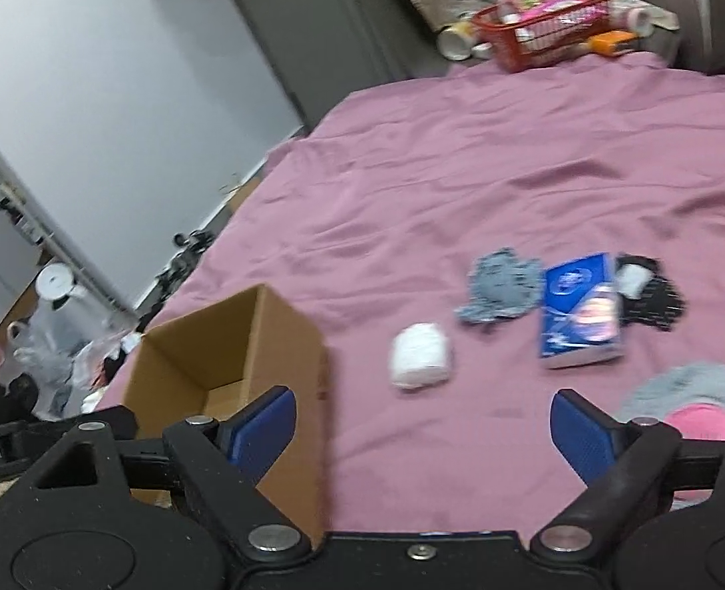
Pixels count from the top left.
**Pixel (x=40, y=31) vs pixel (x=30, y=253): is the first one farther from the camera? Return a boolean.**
False

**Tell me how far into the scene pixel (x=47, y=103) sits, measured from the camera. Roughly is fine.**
Approximately 1.1 m

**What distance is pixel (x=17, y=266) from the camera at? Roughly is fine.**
Approximately 2.0 m

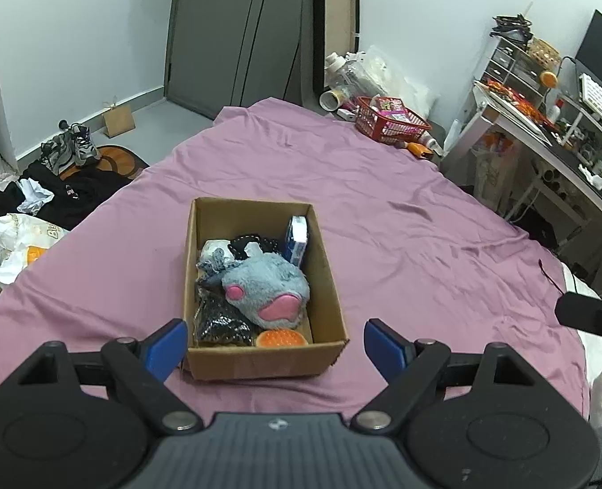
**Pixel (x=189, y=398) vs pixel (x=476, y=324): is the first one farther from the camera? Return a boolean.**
False

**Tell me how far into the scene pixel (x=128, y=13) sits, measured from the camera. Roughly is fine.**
Approximately 1.0 m

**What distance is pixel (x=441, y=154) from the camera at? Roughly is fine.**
Approximately 0.9 m

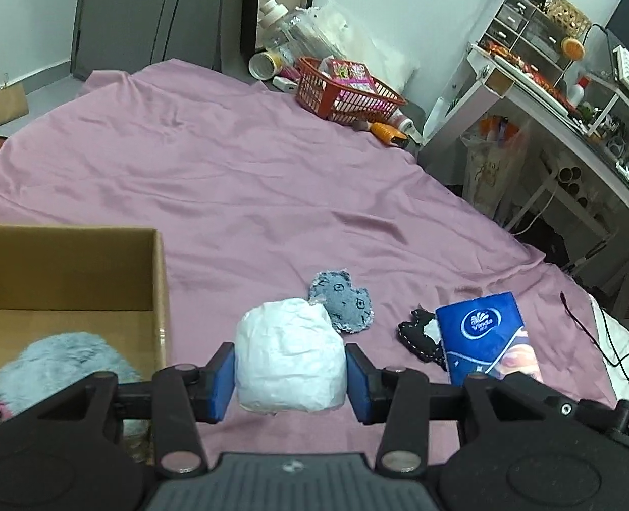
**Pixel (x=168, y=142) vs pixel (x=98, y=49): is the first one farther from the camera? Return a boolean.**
False

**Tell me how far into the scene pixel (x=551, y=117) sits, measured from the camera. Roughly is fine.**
Approximately 0.5 m

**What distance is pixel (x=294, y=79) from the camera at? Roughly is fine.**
Approximately 0.7 m

